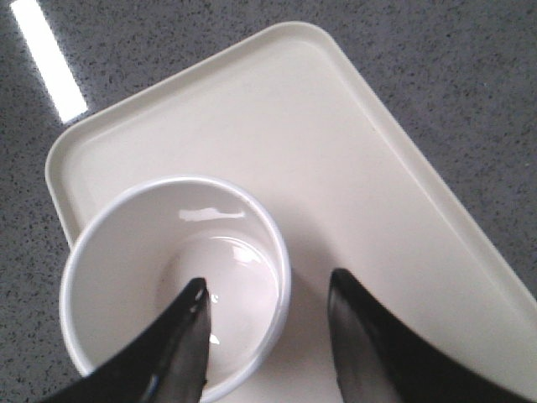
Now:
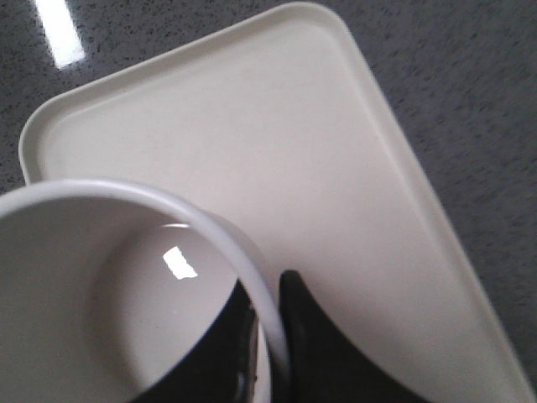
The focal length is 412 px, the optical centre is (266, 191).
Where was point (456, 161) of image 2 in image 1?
[451, 143]
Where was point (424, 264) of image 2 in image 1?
[436, 237]
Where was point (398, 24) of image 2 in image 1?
[379, 32]
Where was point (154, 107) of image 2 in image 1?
[165, 125]
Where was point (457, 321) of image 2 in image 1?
[475, 288]
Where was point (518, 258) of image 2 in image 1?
[524, 223]
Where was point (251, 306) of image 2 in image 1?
on the gripper
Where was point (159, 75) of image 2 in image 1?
[167, 97]
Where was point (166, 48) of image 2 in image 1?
[172, 74]
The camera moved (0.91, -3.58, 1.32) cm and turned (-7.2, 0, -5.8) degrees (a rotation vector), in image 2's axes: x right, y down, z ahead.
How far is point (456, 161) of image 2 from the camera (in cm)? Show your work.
In image 1: (451, 143)
Lens distortion: small
Without the rotation = (451, 143) rotated by (7.2, 0, 5.8) degrees = (461, 109)
Parallax in y = 109 - 161 = -52 px
Pixels from centre = 109 - 191 = -82 px
Depth = (focal length * move down - pixels from centre * move ahead) / parallax = (412 * (-3.58) - (-82) * 1.32) / (-52) = (-1474.96 - (-108.24)) / (-52) = -1366.72 / (-52) = 26.3 cm
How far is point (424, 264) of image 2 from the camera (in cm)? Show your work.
In image 1: (436, 237)
Lens distortion: small
Without the rotation = (436, 237) rotated by (7.2, 0, 5.8) degrees = (432, 202)
Parallax in y = 202 - 264 = -62 px
Pixels from centre = 202 - 191 = 11 px
Depth = (focal length * move down - pixels from centre * move ahead) / parallax = (412 * (-3.58) - 11 * 1.32) / (-62) = (-1474.96 - 14.52) / (-62) = -1489.48 / (-62) = 24.0 cm
